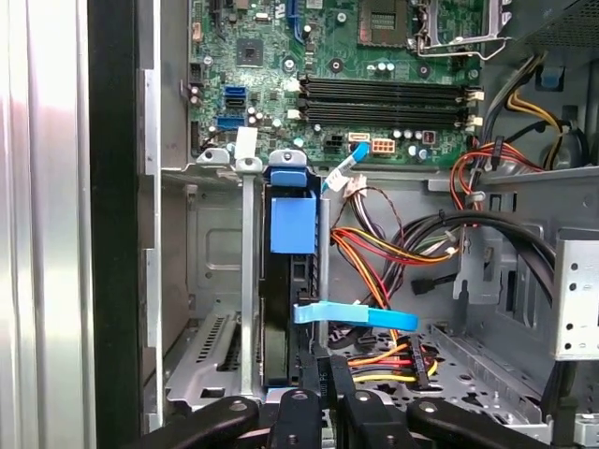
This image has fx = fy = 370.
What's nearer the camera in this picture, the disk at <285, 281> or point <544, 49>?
Should be the disk at <285, 281>.
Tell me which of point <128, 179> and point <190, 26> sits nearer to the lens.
Point <128, 179>.
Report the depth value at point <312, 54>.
0.305 metres, roughly.
